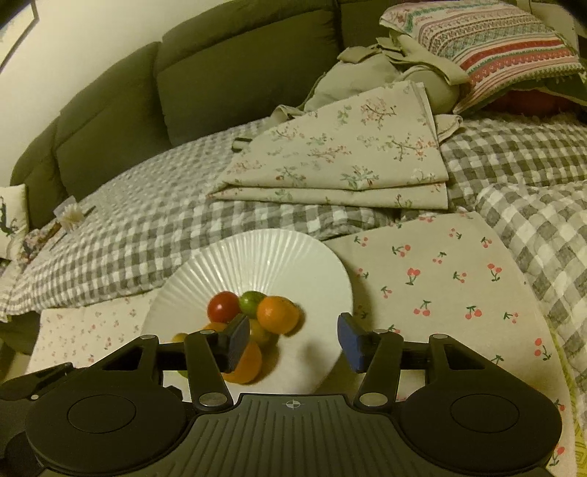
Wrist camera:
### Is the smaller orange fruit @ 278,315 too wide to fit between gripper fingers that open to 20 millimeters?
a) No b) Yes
b) Yes

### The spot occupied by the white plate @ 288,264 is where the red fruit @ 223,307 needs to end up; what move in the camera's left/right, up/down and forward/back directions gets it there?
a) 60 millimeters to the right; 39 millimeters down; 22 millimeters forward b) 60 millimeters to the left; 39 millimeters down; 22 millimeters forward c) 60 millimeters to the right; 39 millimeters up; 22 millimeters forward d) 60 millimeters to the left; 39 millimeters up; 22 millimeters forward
c) 60 millimeters to the right; 39 millimeters up; 22 millimeters forward

